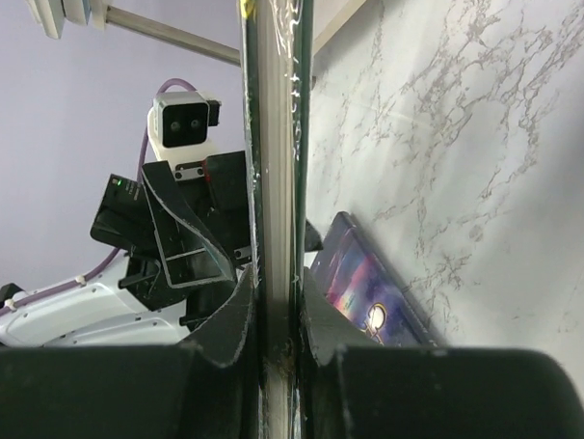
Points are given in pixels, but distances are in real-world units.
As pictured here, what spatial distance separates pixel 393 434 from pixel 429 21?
1.453 feet

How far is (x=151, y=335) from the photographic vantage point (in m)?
0.486

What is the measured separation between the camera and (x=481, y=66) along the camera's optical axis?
314 mm

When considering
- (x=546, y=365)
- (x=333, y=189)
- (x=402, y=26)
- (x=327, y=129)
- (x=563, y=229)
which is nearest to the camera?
(x=546, y=365)

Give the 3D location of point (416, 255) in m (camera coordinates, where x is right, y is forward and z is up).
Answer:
(0.114, 0.345, -0.033)

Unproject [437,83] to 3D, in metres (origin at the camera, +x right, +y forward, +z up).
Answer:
(0.139, 0.361, 0.130)

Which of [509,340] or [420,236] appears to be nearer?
[509,340]

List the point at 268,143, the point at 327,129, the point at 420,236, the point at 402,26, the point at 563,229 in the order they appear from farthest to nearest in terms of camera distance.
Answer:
1. the point at 327,129
2. the point at 402,26
3. the point at 420,236
4. the point at 563,229
5. the point at 268,143

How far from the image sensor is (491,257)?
10.73 inches

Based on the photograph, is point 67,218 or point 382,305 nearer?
point 382,305

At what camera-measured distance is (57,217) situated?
0.709 m

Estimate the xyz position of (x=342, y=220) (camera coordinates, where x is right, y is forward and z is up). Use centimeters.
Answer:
(5.9, 44.5, -0.1)

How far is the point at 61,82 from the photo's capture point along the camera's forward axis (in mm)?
657

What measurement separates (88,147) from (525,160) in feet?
2.312

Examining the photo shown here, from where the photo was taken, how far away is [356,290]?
1.268ft

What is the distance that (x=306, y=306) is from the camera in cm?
10.0

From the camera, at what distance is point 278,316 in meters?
0.102

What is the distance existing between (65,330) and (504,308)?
0.463 metres

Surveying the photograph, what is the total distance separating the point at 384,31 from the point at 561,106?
0.279 meters

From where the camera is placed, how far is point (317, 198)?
1.839 feet

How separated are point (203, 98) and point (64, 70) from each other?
0.494 metres

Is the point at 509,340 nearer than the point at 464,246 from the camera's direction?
Yes

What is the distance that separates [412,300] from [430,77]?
216 mm
